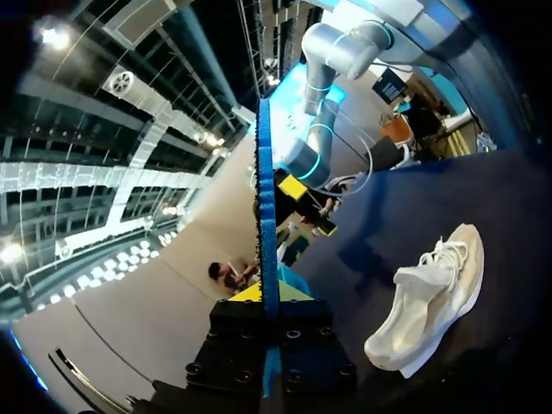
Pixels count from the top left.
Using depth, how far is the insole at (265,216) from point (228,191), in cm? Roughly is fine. Around 255 cm
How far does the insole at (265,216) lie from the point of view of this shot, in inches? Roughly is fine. Around 3 in
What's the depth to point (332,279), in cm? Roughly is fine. Around 59 cm
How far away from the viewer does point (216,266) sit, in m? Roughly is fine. Around 2.34 m
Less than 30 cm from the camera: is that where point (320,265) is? Nope
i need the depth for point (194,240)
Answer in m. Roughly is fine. Around 2.57 m
